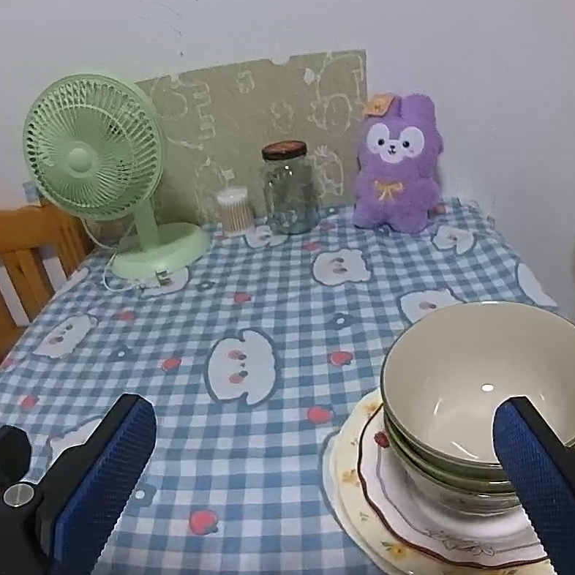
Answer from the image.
Because of the purple plush, which side of the frame is the risky lane, left or right?
right
If this photo were flipped top-to-bottom, on which side of centre would the purple plush be: right or left?
right
